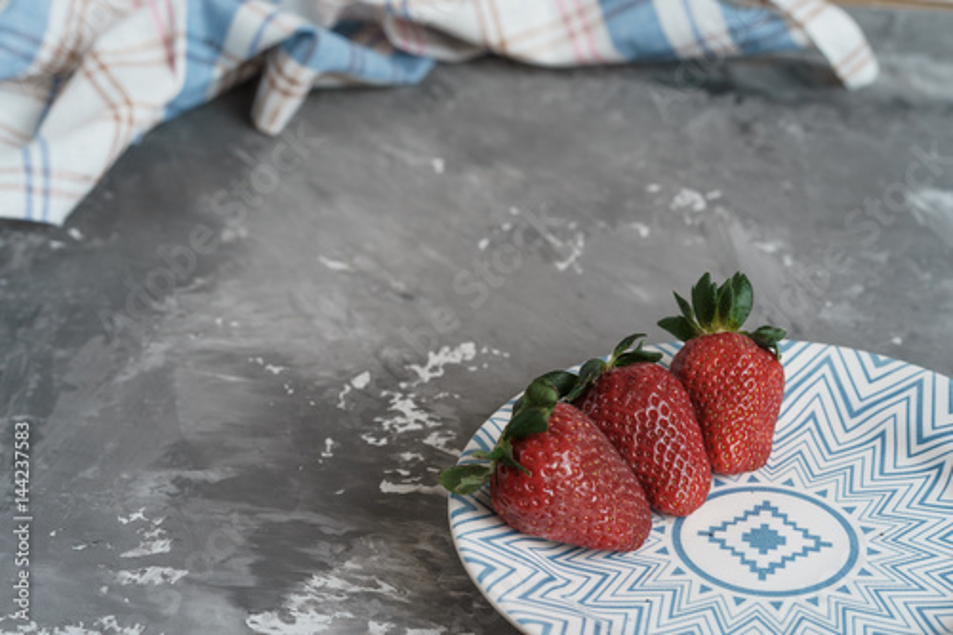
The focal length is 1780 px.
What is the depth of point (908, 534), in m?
0.525
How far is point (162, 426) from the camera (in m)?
0.610
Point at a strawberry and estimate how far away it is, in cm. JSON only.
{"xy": [559, 477], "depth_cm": 48.8}
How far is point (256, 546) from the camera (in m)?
0.553
